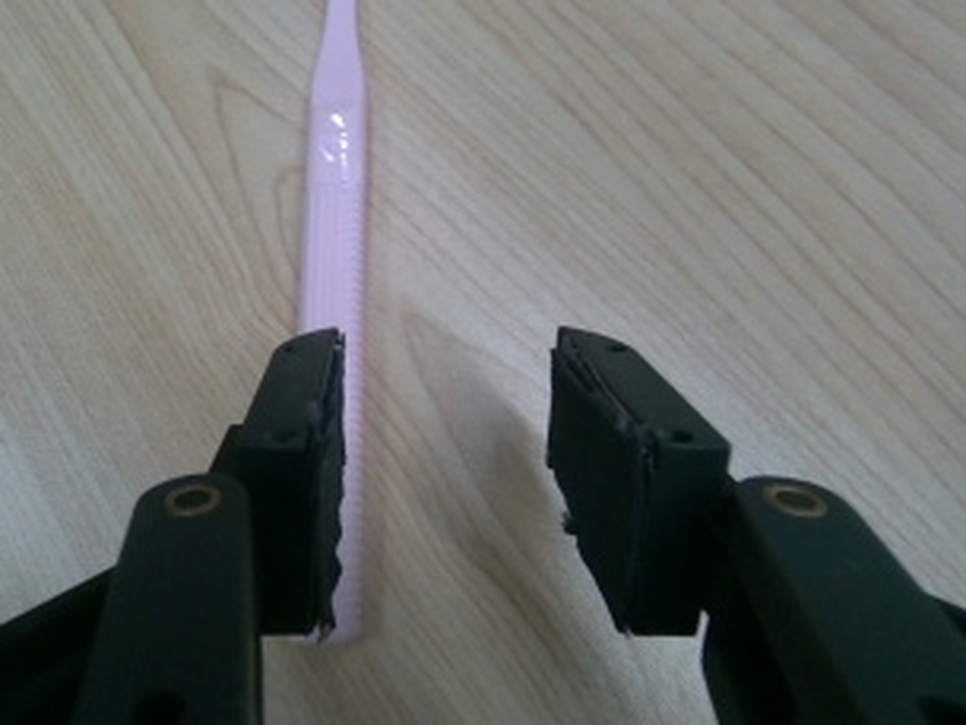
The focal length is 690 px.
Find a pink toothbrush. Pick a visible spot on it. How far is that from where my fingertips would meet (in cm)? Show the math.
Where the fingertips would meet: pixel (442, 384), depth ≈ 11.2 cm
Pink toothbrush: pixel (337, 147), depth ≈ 14.7 cm
Ahead = object depth - fingertip depth = 14.7 - 11.2 = 3.5 cm
Right of the fingertips ≈ -2.0 cm
Down from the fingertips ≈ -4.9 cm
Straight-line distance = sqrt(ahead^2 + right^2 + down^2) = sqrt(3.5^2 + (-2.0)^2 + (-4.9)^2) = 6.3 cm
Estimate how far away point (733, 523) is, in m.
0.069
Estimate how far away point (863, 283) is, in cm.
13.4
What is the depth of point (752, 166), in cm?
14.2
